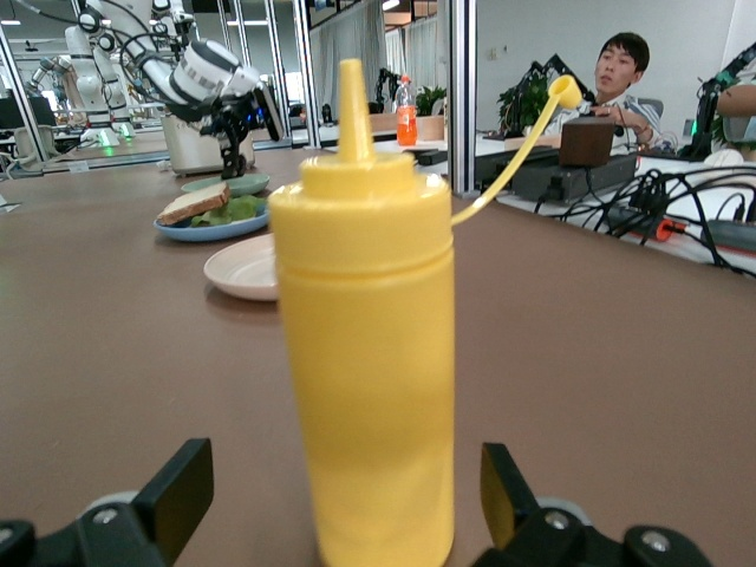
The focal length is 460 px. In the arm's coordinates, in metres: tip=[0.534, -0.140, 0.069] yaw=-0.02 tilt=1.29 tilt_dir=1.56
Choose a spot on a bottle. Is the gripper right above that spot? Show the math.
Bottle: pixel (367, 354)
Spot straight below the gripper: (350, 451)
Gap right in the image ≈ 0.010 m
Gap up in the image ≈ -0.010 m (as if seen from straight overhead; perspective puts the point's pixel above the landing spot)
Image right, in the arm's axes = (cos(yaw), sin(yaw)) = (cos(-0.02), sin(-0.02)) = (1.000, -0.020)
Image up, in the arm's axes = (-sin(yaw), cos(yaw)) = (0.020, 1.000)
Move = gap right * image right + gap up * image up = 0.010 * (1.000, -0.020) + (-0.010) * (0.020, 1.000) = (0.010, -0.010) m
New position = tip + move = (0.534, -0.140) + (0.010, -0.010) = (0.544, -0.150) m
Distance to move = sqrt(0.010^2 + (-0.010)^2) = 0.014 m
Lined up (within 0.02 m)? 0.014 < 0.02, so yes
